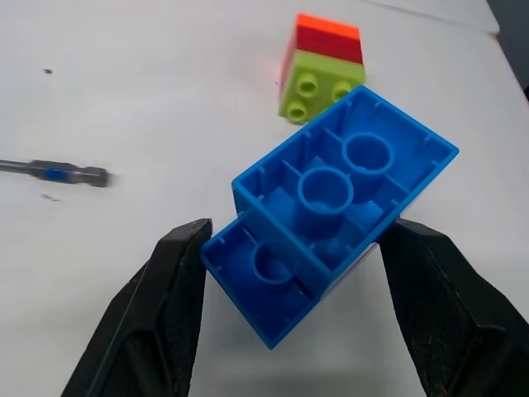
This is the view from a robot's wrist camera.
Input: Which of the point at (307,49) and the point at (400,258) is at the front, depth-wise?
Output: point at (400,258)
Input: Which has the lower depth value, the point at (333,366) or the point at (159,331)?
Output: point at (159,331)
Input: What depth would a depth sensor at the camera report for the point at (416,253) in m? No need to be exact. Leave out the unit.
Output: 0.08
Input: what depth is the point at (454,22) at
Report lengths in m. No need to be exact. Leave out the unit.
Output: 0.27
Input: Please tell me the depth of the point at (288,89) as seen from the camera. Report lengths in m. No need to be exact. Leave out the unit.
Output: 0.15
